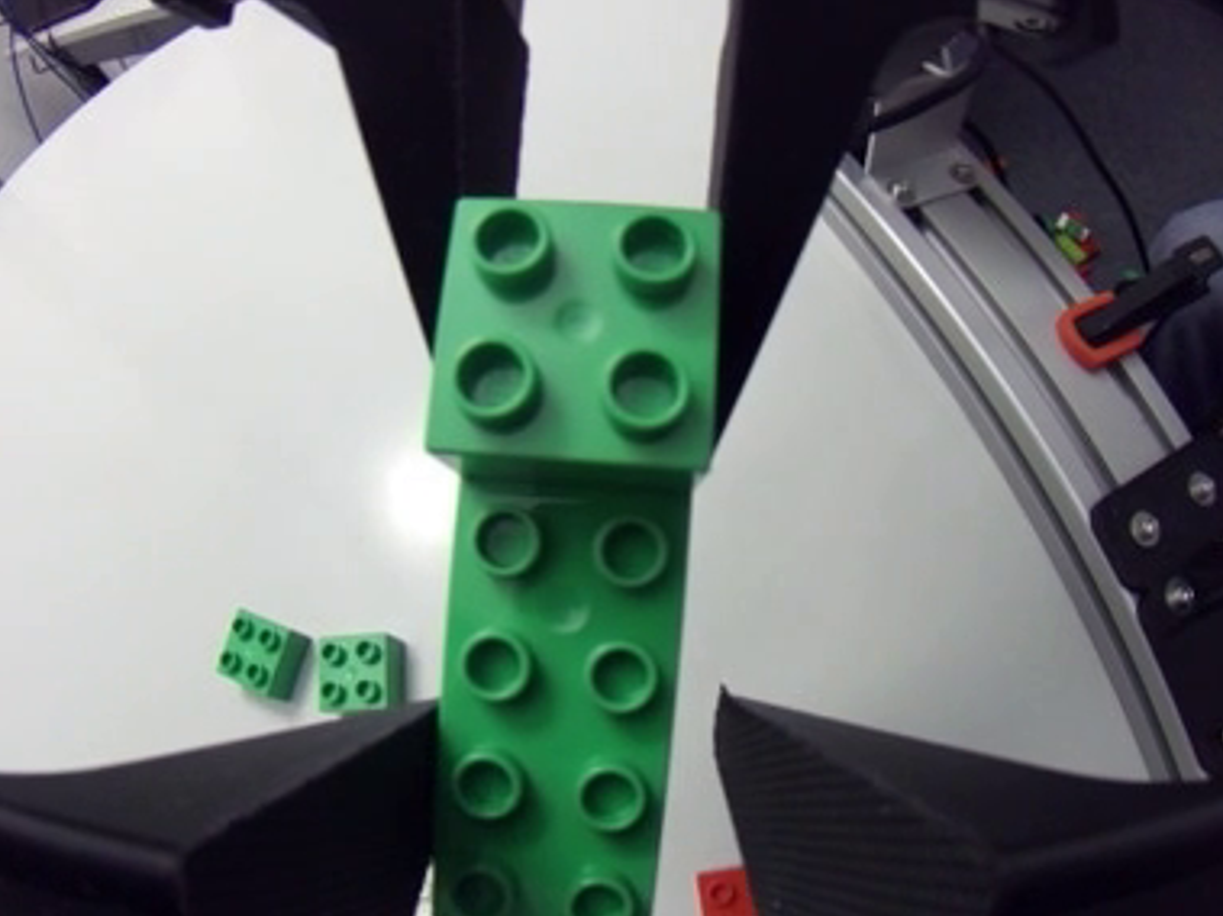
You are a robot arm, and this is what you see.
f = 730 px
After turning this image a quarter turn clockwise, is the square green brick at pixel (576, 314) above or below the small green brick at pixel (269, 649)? below
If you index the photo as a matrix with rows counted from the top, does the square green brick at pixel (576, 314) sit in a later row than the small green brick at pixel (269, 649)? no
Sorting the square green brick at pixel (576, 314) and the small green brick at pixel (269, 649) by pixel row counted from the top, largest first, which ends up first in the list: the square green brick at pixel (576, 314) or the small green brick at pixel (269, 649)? the small green brick
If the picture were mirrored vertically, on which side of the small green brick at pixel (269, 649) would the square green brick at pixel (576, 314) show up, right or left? right
